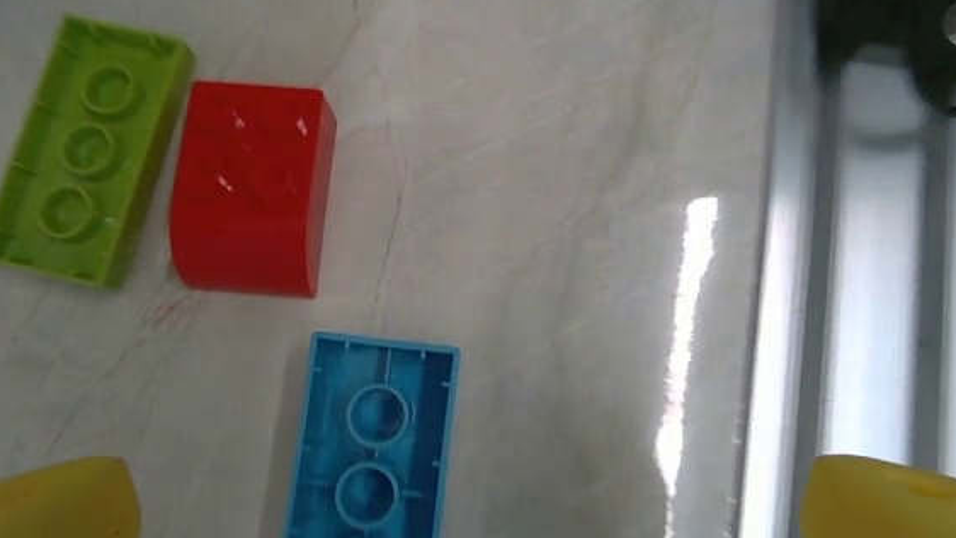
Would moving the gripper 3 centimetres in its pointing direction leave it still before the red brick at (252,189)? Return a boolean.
true
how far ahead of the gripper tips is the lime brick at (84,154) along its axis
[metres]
0.089
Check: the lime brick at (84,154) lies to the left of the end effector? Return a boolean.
true
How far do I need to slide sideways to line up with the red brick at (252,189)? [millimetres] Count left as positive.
+48
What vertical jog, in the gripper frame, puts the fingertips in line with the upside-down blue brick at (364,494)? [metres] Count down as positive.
+0.035
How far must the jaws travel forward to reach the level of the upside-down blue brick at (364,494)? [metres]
0.033
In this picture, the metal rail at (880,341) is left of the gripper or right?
right
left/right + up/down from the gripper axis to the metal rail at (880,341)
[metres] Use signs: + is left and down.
[-0.104, +0.023]
